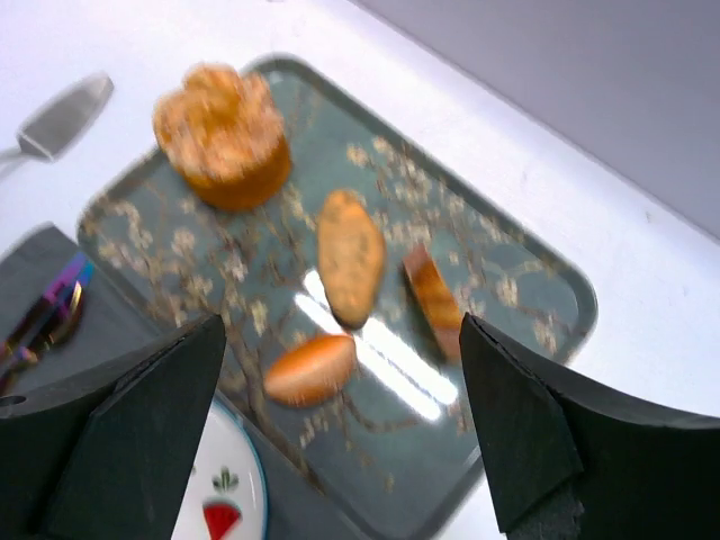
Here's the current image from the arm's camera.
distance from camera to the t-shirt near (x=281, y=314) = no t-shirt in view
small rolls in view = yes
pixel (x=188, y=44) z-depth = 518mm
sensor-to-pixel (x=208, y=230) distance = 445mm
